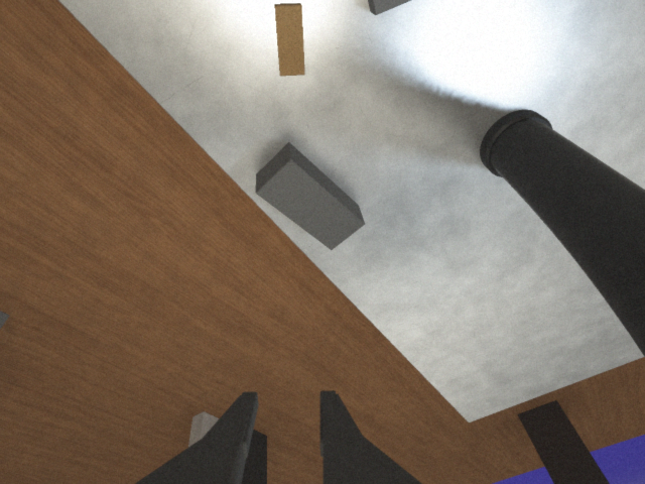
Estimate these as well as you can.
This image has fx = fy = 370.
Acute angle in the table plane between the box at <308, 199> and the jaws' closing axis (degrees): 48
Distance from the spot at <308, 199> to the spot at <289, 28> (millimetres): 186
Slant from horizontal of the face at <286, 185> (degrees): 0
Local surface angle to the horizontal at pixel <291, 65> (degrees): 0
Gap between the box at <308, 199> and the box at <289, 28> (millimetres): 83
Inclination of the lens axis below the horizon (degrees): 50
